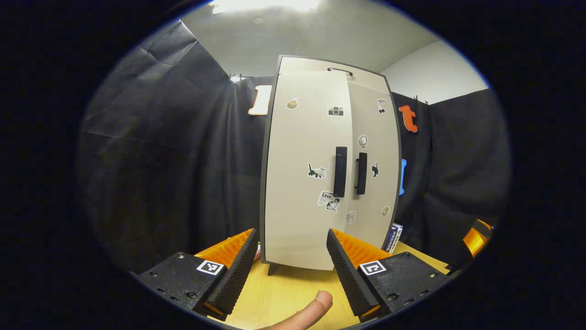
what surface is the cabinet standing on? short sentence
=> It's standing on a yellowish, wood-look tabletop.
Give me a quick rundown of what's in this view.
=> A pale two-door cabinet with dark handles and several stickers stands in the middle, with two gripper jaws reaching in from the bottom. Dark curtains hang behind it with a few colored shapes on them. A person's finger is visible at the bottom of the frame.
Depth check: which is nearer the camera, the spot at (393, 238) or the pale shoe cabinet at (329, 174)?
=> pale shoe cabinet
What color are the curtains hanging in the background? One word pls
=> Black
